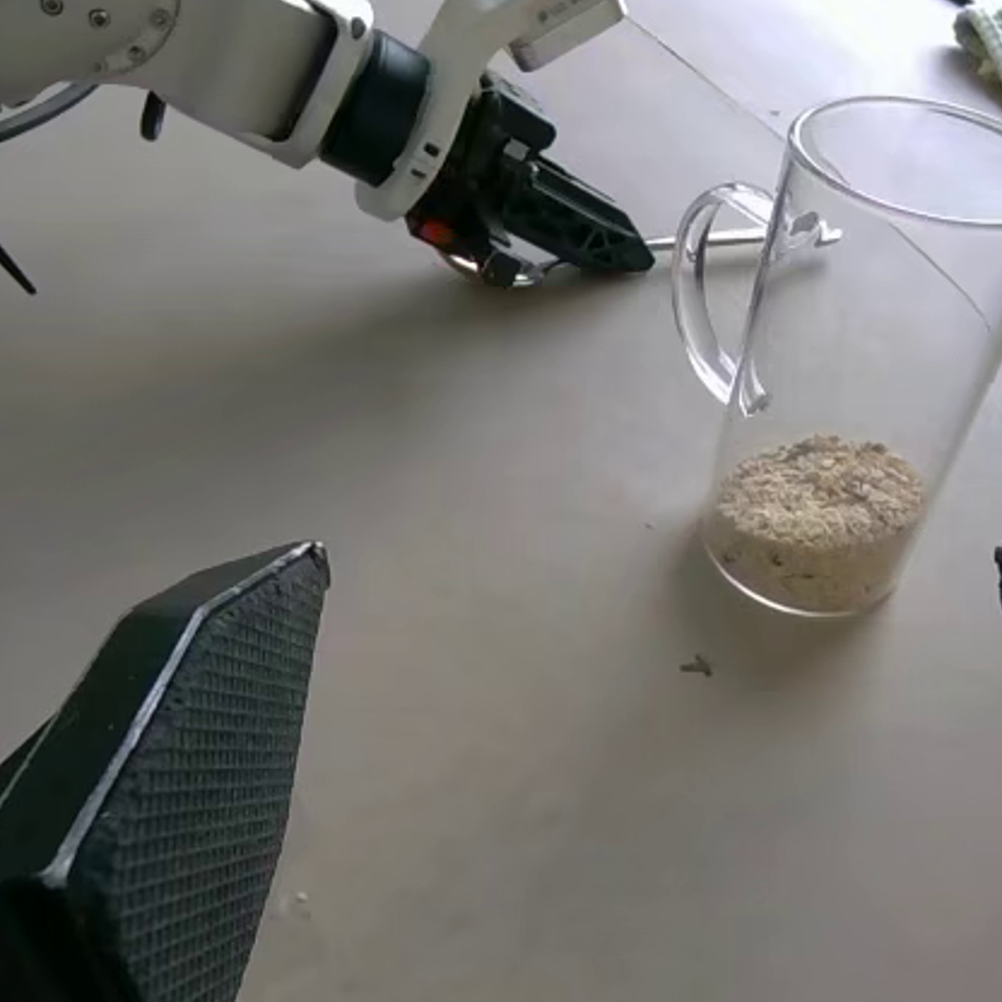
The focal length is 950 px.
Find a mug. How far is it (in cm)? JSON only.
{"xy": [873, 355], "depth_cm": 21.6}
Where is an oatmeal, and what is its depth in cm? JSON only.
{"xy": [817, 494], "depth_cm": 25.1}
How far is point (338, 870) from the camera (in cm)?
21.6
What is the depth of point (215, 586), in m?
0.082
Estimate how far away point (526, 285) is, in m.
0.380
